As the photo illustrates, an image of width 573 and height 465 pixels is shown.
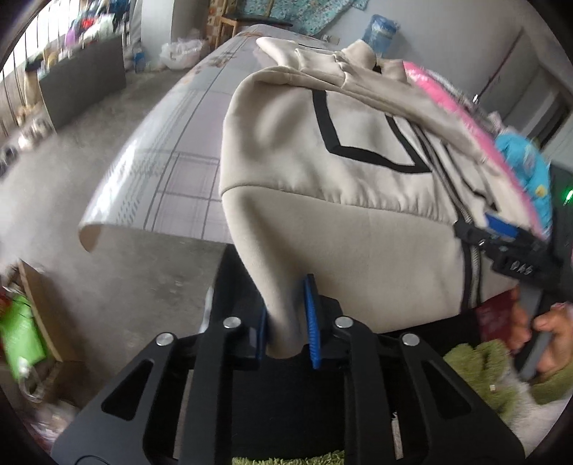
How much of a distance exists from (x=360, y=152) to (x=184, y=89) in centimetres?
19.1

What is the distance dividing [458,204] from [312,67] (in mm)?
257

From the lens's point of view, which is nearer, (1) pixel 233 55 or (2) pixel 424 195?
(2) pixel 424 195

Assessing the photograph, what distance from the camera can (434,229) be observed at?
0.525 feet

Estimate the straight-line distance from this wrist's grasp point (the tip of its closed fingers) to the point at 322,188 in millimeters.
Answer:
66

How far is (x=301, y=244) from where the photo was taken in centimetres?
12.2

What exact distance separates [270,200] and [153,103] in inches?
47.48

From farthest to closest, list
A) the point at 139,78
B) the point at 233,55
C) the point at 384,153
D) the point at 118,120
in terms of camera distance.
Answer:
the point at 139,78 > the point at 118,120 > the point at 233,55 > the point at 384,153

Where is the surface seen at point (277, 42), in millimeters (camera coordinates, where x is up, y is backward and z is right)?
(327, -284, -19)

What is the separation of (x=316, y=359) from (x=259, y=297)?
0.139 ft

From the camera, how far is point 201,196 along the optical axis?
127mm

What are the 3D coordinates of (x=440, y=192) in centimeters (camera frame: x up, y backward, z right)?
(3.6, -18.3, 15.5)

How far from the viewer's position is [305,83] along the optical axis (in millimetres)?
224

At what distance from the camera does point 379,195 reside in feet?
0.50

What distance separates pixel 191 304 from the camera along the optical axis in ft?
1.76

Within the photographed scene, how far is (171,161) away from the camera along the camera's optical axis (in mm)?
131

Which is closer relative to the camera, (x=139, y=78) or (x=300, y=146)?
(x=300, y=146)

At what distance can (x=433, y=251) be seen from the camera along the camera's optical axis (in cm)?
15.5

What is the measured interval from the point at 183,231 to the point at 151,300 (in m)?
0.54

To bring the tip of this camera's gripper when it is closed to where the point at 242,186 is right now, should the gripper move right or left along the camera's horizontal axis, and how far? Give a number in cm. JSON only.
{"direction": "left", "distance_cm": 2.5}

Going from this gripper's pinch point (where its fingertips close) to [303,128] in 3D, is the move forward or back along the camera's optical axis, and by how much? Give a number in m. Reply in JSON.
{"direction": "forward", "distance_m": 0.050}

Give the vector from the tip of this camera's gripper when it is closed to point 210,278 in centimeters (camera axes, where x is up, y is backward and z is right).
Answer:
(-10.9, -45.7, -21.9)

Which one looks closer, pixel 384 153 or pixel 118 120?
pixel 384 153

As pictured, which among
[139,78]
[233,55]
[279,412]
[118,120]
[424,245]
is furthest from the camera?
[139,78]

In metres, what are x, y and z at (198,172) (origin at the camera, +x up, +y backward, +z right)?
(0.036, -0.133, -0.059)

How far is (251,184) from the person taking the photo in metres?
0.12

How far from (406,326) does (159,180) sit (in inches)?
7.90
